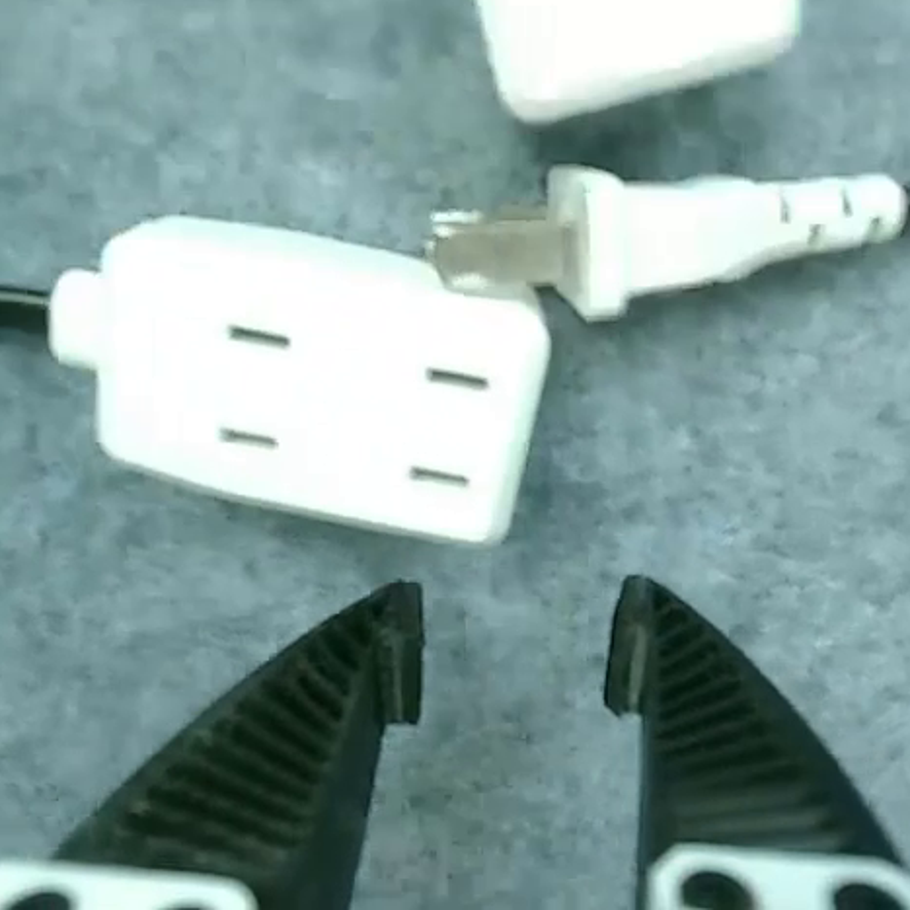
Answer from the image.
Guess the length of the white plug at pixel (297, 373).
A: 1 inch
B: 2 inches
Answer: B
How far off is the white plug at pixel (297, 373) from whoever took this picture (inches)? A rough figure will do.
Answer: 4 inches.
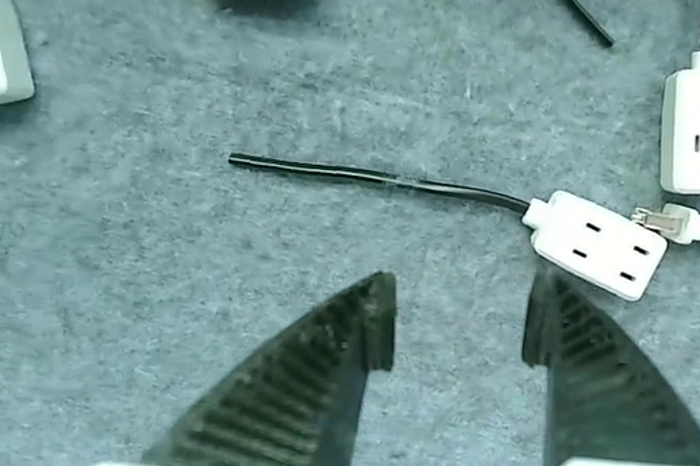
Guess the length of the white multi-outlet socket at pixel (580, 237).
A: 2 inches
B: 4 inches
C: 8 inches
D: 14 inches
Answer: A
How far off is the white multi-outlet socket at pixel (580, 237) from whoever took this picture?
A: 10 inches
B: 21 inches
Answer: A
